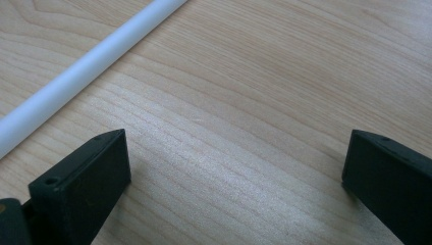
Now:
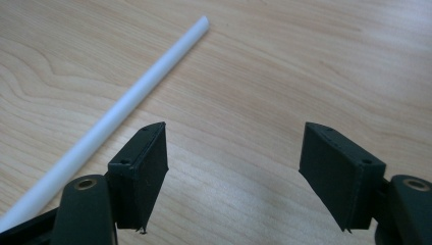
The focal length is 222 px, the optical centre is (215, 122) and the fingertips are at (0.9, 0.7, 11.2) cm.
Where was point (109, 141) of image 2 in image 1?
[92, 87]
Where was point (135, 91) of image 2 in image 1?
[121, 35]
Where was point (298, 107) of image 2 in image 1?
[332, 61]
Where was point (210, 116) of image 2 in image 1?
[220, 65]
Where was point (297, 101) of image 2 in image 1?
[331, 54]
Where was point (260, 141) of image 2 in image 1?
[282, 97]
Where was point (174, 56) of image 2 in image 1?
out of view
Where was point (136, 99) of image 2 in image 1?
[124, 44]
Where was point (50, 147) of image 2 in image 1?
[20, 90]
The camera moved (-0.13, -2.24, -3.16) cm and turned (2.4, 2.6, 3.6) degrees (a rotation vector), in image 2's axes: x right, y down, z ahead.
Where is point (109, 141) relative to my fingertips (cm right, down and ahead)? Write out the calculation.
Match in image 1: (92, 87)
Lens distortion: small
With the camera's turn undone = (92, 87) rotated by (-2.4, -2.6, -3.6) degrees = (77, 104)
Disparity in y = 104 - 141 = -37 px
Pixels from centre = 104 - 122 = -18 px
Depth = (focal length · move down - pixels from centre · move ahead) / disparity = (222 · (-2.24) - (-18) · (-3.16)) / (-37) = (-497.28 - 56.88) / (-37) = -554.16 / (-37) = 15.0 cm
Right of the camera = (x - centre x) · depth / focal length = (109 - 215) · 15.0 / 222 = -7.2 cm
Down from the camera = (y - centre y) · depth / focal length = (141 - 122) · 15.0 / 222 = 1.3 cm
From the fingertips = (right, down, depth) - fingertips = (-7.2, 1.3, 15.0) - (0.9, 0.7, 11.2) = (-8.1, 0.6, 3.8) cm
Between the fingers? no
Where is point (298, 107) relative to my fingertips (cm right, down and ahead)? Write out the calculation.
Match in image 1: (332, 61)
Lens distortion: small
With the camera's turn undone = (332, 61) rotated by (-2.4, -2.6, -3.6) degrees = (315, 65)
Disparity in y = 65 - 107 = -42 px
Pixels from centre = 65 - 122 = -57 px
Depth = (focal length · move down - pixels from centre · move ahead) / disparity = (222 · (-2.24) - (-57) · (-3.16)) / (-42) = (-497.28 - 180.12) / (-42) = -677.4 / (-42) = 16.1 cm
Right of the camera = (x - centre x) · depth / focal length = (298 - 215) · 16.1 / 222 = 6.0 cm
Down from the camera = (y - centre y) · depth / focal length = (107 - 122) · 16.1 / 222 = -1.1 cm
From the fingertips = (right, down, depth) - fingertips = (6.0, -1.1, 16.1) - (0.9, 0.7, 11.2) = (5.1, -1.8, 4.9) cm
Between the fingers? no
